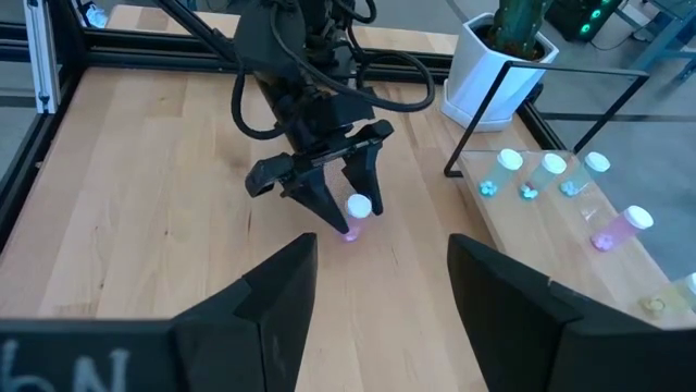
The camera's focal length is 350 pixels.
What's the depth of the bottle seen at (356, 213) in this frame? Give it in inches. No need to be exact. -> Depth: 15 in.
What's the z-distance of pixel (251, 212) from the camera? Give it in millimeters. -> 416 mm from the camera.
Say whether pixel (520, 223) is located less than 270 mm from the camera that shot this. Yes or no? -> no
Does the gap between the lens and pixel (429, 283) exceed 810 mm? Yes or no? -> no
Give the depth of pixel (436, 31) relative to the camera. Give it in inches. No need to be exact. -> The depth is 103 in.
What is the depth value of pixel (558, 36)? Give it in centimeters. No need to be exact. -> Maybe 317 cm.
